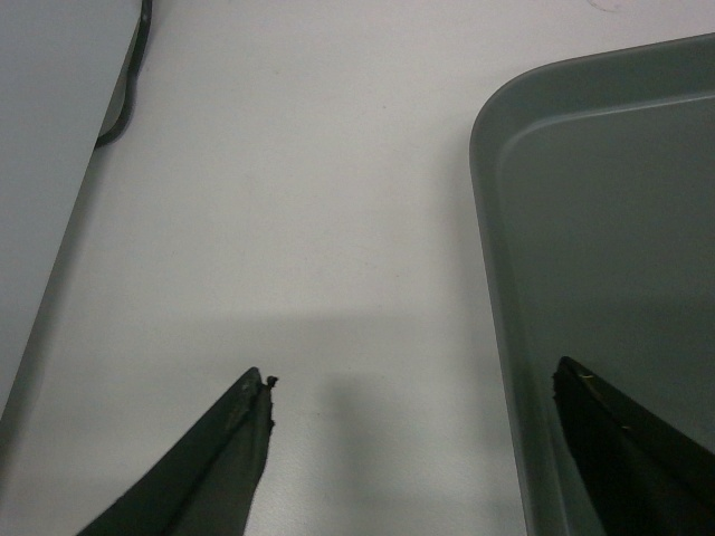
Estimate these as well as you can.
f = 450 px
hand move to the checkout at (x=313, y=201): Left: 2.7cm / up: 1.0cm / forward: 8.0cm
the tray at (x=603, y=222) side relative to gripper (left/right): Right
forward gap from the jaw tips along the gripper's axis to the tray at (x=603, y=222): 4.4cm
